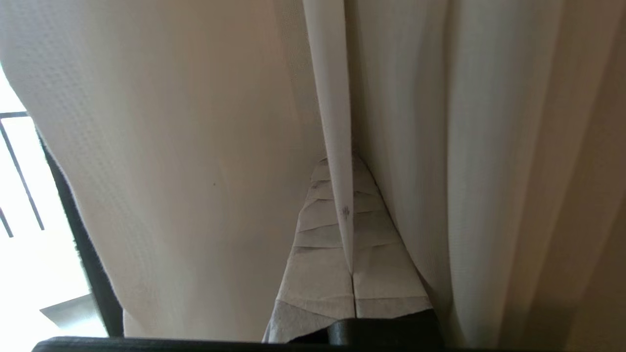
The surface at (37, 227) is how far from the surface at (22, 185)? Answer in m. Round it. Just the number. 0.2
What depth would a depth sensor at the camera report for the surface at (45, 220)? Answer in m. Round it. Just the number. 1.6
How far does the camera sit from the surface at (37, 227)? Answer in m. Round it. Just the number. 1.6
